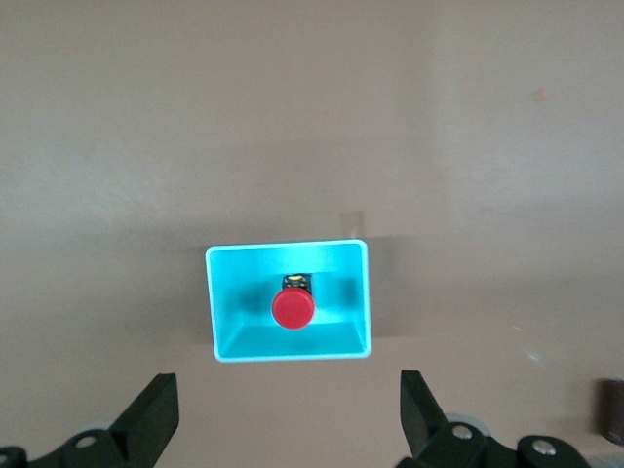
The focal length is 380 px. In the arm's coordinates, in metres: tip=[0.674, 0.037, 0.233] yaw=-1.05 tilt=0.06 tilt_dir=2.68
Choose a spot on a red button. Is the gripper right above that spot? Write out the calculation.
Red button: at (293, 304)
Going straight down, the gripper lands at: (317, 268)
Error right in the image ≈ -0.018 m
Error up in the image ≈ -0.016 m
Image right, in the arm's axes = (cos(yaw), sin(yaw)) = (cos(-1.05), sin(-1.05)) = (0.498, -0.867)
Image up, in the arm's axes = (-sin(yaw), cos(yaw)) = (0.867, 0.498)
Move = error right · image right + error up · image up = -0.018 · (0.498, -0.867) + (-0.016) · (0.867, 0.498) = (-0.023, 0.008) m
Goal = tip + move = (0.674, 0.037) + (-0.023, 0.008) = (0.651, 0.045) m
Length of the move = √((-0.023)² + 0.008²) = 0.024 m
Lined up (within 0.02 m)? 0.024 ≥ 0.02, so no
